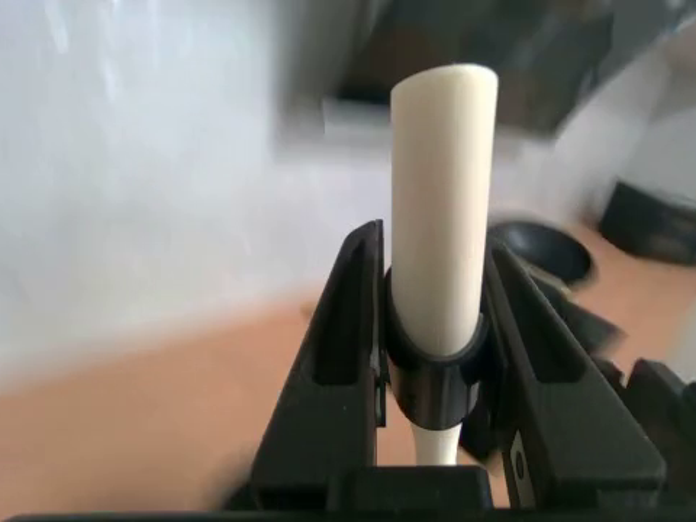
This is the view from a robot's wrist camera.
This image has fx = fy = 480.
(1) How far apart are the spot at pixel (147, 229) and the spot at pixel (181, 457) in real space, point to point? Use centimetres.
Solution: ~31.8 centimetres
(2) Compared with the spot at pixel (596, 296), is the spot at pixel (89, 208) closer to the camera? Yes or no?
Solution: yes
(3) What's nearer the camera in this picture, the spot at pixel (181, 457) or the spot at pixel (147, 229)?
Solution: the spot at pixel (181, 457)
(4) Distance from camera to the spot at pixel (102, 196): does it exceed 28 centimetres? Yes or no?
Solution: yes
(5) Distance, the spot at pixel (89, 208) to the spot at pixel (115, 50)? Use centimetres.
Solution: ~19.6 centimetres
(6) What's the spatial distance between the spot at pixel (596, 296) and the spot at pixel (102, 196)? Use centimetres.
Solution: ~111.3 centimetres
(7) Depth reading at the spot at pixel (115, 50)? Use centimetres.
Solution: ~56.0 centimetres
